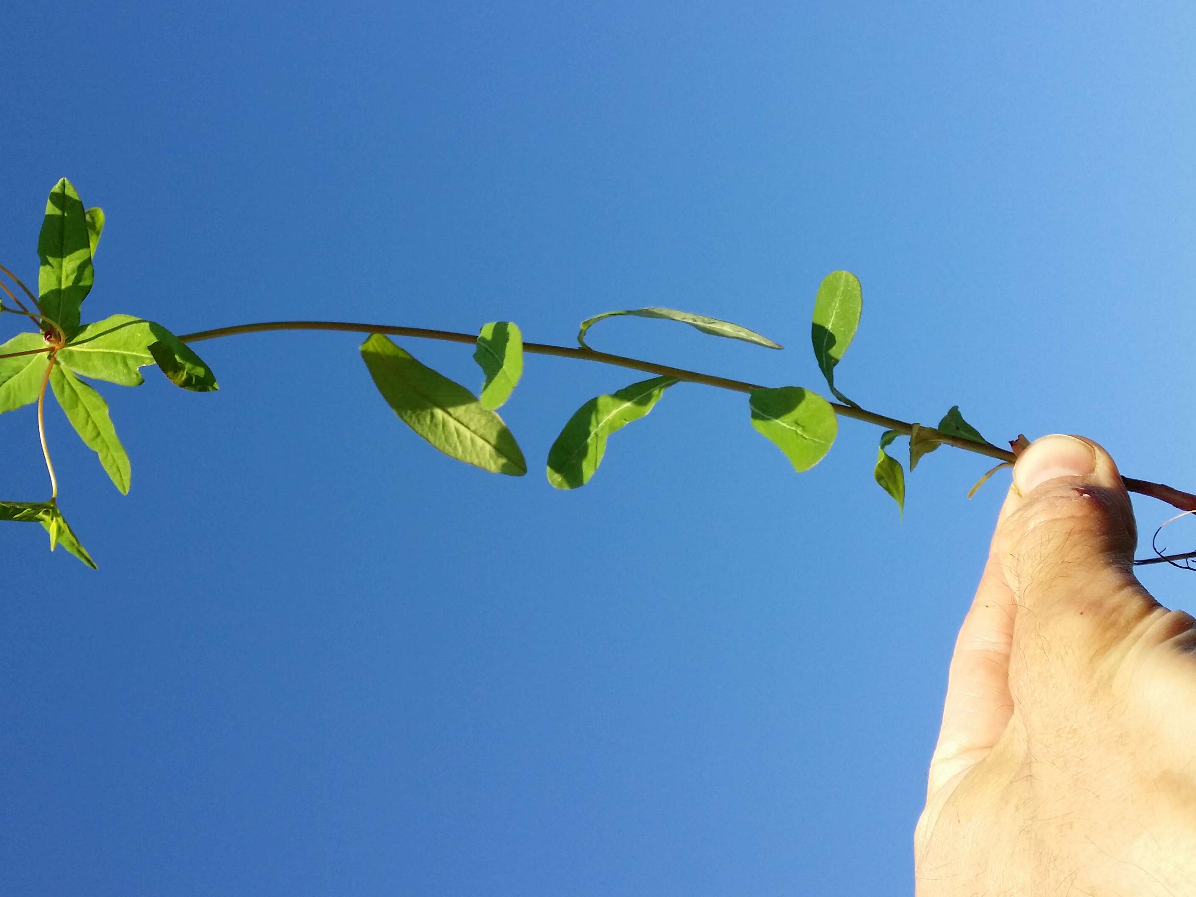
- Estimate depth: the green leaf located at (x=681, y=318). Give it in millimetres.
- approx. 306 millimetres
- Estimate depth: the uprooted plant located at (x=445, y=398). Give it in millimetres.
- approx. 277 millimetres
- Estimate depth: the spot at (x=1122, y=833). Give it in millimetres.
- approx. 256 millimetres
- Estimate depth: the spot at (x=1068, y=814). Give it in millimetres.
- approx. 271 millimetres
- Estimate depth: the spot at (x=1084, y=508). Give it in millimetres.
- approx. 301 millimetres
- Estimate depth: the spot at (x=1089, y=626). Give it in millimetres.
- approx. 273 millimetres
